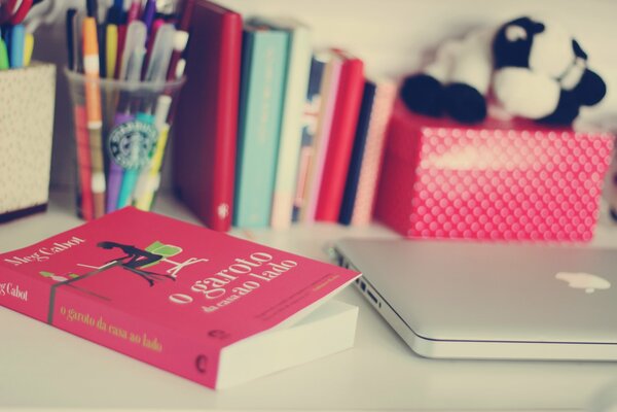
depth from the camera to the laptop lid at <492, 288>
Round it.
111 centimeters
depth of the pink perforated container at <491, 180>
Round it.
126 centimeters
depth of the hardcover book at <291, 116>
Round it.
123 centimeters
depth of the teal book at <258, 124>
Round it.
122 centimeters
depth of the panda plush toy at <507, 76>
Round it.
128 centimeters
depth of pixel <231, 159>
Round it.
122 centimeters
